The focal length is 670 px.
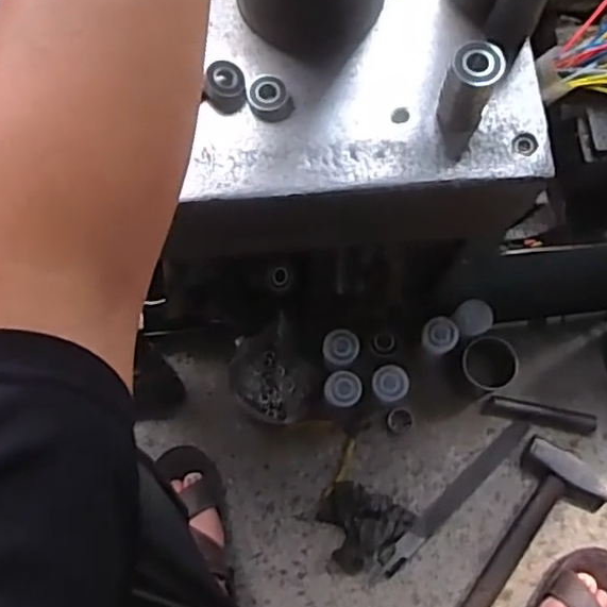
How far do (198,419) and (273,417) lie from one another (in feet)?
0.367

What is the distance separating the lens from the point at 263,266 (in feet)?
2.809

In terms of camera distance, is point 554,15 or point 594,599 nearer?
point 554,15

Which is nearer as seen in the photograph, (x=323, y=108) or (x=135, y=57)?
(x=135, y=57)

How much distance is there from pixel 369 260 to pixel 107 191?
69.6cm

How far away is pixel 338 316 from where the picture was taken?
0.916 metres

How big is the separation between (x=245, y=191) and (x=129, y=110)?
0.310 metres

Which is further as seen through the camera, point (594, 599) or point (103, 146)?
point (594, 599)

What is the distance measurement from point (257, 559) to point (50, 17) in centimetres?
77.2

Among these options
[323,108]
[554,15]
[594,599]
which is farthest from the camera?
[594,599]

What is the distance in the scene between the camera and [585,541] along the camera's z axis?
89.2 centimetres

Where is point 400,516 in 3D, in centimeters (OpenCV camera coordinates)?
(12.5, 27.6, 88.0)

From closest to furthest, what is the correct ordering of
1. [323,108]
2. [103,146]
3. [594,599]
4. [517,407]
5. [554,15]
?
[103,146]
[323,108]
[554,15]
[594,599]
[517,407]

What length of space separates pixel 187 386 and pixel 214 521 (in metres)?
0.188

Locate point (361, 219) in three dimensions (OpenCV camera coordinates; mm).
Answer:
(77, -112, 895)

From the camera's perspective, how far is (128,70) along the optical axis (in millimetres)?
233

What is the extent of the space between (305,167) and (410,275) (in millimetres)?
336

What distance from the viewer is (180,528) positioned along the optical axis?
0.526 metres

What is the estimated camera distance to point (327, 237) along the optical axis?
88.5 cm

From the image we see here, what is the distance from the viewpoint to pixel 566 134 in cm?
68.0

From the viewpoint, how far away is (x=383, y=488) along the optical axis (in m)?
0.902

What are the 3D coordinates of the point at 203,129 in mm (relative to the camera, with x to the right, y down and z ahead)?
(-84, -146, 556)

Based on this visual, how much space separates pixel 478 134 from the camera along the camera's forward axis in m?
0.560
